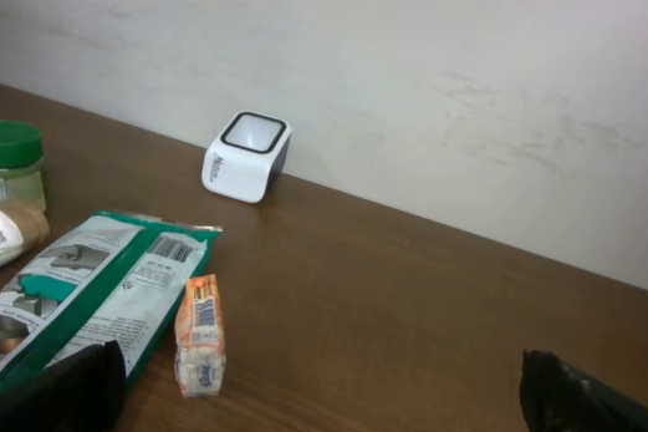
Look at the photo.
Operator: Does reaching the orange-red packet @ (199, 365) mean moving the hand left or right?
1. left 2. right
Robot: 1.
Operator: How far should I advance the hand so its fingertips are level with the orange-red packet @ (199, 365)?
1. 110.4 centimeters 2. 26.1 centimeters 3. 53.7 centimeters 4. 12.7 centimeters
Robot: 4.
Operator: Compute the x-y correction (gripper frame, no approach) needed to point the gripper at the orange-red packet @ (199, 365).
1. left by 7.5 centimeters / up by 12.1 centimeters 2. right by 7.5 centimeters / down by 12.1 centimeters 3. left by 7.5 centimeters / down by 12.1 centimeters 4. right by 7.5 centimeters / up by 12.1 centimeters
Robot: 3.
